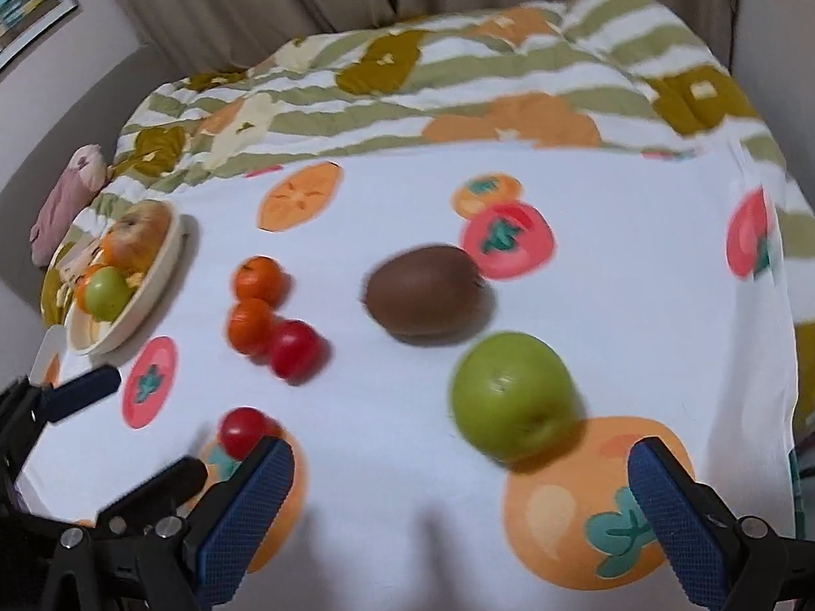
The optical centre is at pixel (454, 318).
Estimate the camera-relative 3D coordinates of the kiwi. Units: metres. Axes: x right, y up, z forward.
(-0.014, 0.017, 0.197)
